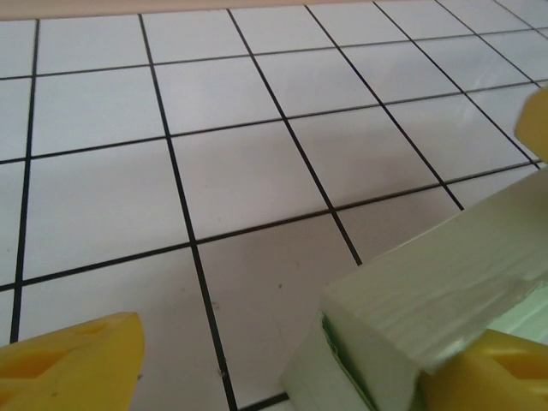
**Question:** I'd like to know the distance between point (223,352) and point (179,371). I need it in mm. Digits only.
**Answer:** 24

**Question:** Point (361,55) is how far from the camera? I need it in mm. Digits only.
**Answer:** 371

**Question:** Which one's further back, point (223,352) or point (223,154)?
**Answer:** point (223,154)

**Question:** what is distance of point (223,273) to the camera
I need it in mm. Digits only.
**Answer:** 208

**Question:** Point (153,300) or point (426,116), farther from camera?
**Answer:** point (426,116)

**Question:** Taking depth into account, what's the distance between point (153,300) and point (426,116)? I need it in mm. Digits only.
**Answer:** 285

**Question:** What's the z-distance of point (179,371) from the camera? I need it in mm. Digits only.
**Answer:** 175

